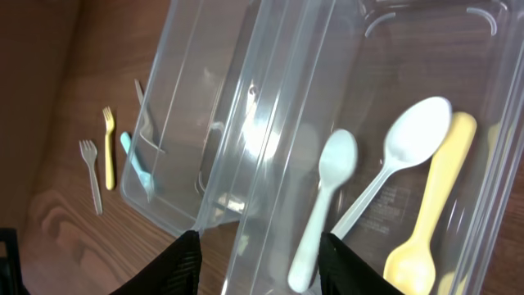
Prompt: If a vertical line swept across the image from right to left, which would it hit last: the white spoon at (x=337, y=164) or the pale handle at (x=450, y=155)?
A. the white spoon
B. the pale handle
Response: A

Prompt: If your eyes travel up the frame, which of the pale handle or the yellow spoon at (x=410, y=265) is the final one they meet?
A. the yellow spoon
B. the pale handle
Response: B

Prompt: If the white spoon at (x=337, y=164) is struck on the side facing toward the pale handle, which way does it get knocked from the camera's view, right or left?
A. right
B. left
Response: B

Prompt: If I flick the yellow spoon at (x=410, y=265) sideways toward whichever left-or-right border of the image is closest, does it go left or right?
A. right
B. left
Response: A

Prompt: In a NumPy image array indexed as img[row, col] with row 0 at the top, is the row index of the yellow spoon at (x=410, y=265) smaller than that of the pale handle?
A. no
B. yes
Response: A

